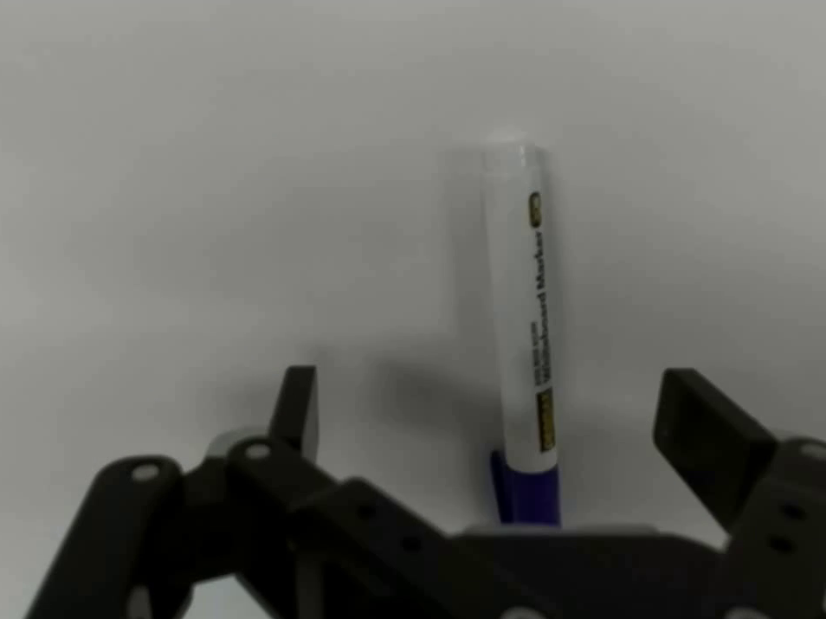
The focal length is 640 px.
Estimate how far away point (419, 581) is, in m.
0.08
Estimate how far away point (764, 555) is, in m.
0.08
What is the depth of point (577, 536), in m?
0.10
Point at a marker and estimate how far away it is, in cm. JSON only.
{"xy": [517, 209], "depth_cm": 16.8}
